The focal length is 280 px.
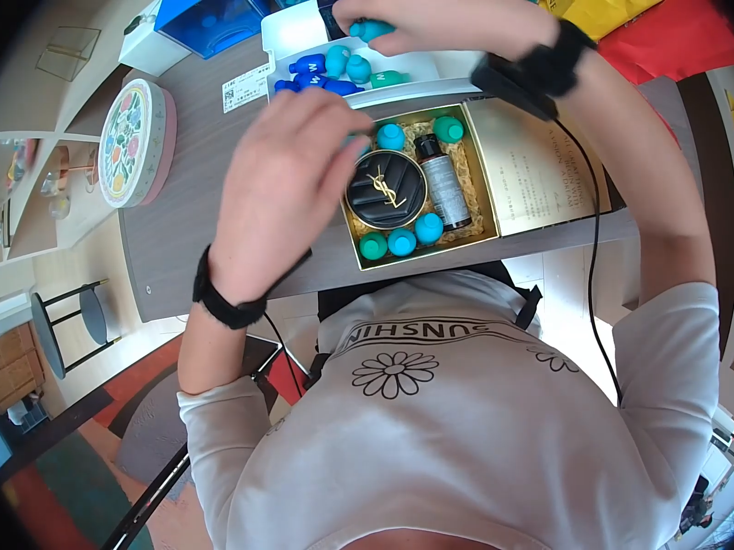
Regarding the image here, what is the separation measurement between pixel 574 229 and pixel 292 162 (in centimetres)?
32.0

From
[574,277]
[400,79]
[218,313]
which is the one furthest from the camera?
[574,277]

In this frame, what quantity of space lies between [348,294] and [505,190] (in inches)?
10.77

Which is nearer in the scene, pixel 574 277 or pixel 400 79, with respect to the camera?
pixel 400 79

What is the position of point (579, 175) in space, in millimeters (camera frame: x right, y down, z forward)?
(201, -97, 199)

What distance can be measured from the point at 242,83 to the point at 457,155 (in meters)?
0.292

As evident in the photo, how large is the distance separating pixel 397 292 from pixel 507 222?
0.188 meters

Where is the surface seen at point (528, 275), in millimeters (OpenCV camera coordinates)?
(600, 2, 931)

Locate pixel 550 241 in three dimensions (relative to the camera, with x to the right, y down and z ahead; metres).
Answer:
(0.213, -0.040, 0.278)

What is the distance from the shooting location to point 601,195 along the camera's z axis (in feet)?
0.632

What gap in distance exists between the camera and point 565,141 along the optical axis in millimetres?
195

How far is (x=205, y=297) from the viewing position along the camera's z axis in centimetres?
16.4

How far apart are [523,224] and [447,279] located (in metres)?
0.176

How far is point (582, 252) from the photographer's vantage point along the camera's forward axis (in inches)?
34.22

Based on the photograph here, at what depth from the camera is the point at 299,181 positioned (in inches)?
5.31

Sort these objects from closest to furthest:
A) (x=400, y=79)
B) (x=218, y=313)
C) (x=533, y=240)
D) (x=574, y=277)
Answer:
(x=218, y=313), (x=400, y=79), (x=533, y=240), (x=574, y=277)

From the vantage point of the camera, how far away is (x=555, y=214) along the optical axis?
0.213 meters

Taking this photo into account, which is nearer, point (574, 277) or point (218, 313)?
point (218, 313)

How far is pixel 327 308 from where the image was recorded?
0.451 meters

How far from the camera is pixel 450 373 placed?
177 mm

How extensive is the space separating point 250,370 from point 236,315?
2.731ft

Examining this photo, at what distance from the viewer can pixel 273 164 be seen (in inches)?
5.09
